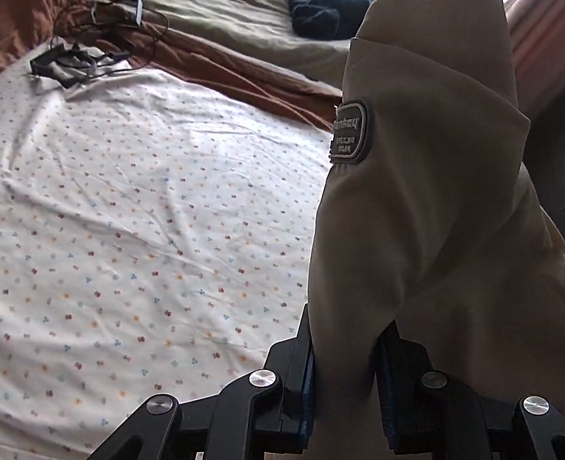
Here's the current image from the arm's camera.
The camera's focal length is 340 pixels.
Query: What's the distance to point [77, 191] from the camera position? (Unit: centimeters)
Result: 38.4 cm
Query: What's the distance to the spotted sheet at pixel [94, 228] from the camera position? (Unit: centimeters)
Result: 37.0 cm
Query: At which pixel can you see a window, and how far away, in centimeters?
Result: not in this picture
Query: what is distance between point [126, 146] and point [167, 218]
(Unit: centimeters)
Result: 15.1 cm
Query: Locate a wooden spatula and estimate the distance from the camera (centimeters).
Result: not in frame
